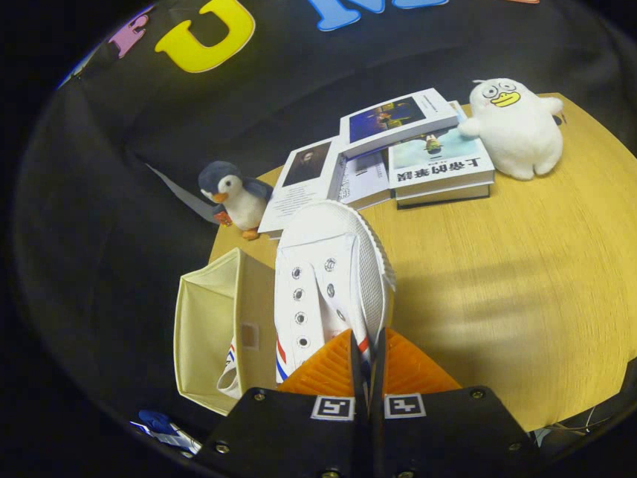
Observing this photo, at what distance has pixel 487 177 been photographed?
0.939ft

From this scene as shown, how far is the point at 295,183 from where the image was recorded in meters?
0.536

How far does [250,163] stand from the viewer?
0.881m

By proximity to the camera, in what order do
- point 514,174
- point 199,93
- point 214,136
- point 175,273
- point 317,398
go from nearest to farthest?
point 317,398, point 514,174, point 199,93, point 214,136, point 175,273

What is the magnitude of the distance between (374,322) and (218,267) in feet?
1.001

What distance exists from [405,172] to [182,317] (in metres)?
0.489

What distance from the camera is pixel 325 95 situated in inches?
23.80

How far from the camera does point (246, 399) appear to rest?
0.067m

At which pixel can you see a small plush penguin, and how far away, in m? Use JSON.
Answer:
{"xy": [235, 196], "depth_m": 0.545}

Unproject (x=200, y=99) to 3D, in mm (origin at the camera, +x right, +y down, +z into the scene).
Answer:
(-426, -512, 613)

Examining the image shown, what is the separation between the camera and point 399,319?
0.330 metres

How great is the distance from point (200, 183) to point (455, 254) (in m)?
0.549

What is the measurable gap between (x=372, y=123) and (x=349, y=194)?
0.184 meters

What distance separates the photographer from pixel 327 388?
83 mm

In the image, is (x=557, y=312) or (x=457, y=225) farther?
(x=457, y=225)

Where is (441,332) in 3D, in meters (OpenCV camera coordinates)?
(0.164, 0.152, 0.283)

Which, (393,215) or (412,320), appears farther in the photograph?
(393,215)

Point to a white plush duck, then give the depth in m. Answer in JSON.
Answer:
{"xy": [515, 127], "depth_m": 0.229}

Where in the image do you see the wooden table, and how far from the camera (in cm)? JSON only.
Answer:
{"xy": [539, 272], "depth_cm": 22.9}

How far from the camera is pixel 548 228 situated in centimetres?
24.0

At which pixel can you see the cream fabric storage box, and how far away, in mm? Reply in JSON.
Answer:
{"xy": [212, 332], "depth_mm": 426}
